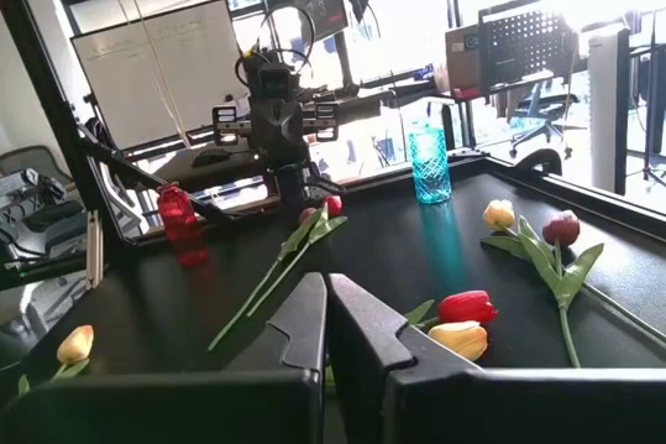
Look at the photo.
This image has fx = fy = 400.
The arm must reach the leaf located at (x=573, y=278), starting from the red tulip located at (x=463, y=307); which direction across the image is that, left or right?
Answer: right
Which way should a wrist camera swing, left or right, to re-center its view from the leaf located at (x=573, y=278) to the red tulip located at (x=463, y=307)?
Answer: left
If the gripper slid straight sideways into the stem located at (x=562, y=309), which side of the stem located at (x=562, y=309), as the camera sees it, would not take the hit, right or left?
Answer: right
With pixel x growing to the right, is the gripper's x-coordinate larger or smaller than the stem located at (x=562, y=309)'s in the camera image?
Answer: smaller
